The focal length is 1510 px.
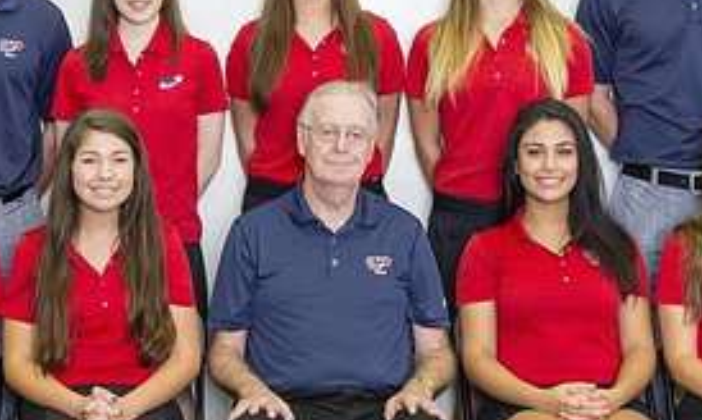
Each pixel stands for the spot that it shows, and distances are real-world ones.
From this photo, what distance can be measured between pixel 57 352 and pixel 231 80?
992 millimetres

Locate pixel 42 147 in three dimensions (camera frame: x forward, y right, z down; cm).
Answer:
(396, -81, -16)

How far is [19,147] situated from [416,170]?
113 cm

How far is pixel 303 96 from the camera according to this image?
12.6 feet

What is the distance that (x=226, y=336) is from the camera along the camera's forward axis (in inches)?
139

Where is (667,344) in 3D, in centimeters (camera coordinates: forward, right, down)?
(349, 73, 31)

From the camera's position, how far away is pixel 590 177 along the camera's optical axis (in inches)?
139

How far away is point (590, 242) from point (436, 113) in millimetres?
619

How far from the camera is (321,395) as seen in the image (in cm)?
344

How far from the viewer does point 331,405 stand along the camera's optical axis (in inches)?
134

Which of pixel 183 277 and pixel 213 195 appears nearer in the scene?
pixel 183 277

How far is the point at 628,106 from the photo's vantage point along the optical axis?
12.9 ft

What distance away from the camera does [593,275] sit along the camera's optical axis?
351 centimetres

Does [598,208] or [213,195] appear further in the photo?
[213,195]

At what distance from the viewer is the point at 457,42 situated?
387 cm

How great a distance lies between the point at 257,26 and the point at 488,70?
608 millimetres

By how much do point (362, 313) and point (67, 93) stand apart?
95 cm

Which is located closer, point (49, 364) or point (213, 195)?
point (49, 364)

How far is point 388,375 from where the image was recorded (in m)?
3.47

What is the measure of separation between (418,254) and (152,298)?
64 centimetres

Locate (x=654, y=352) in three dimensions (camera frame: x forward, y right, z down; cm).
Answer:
(348, 70, 33)
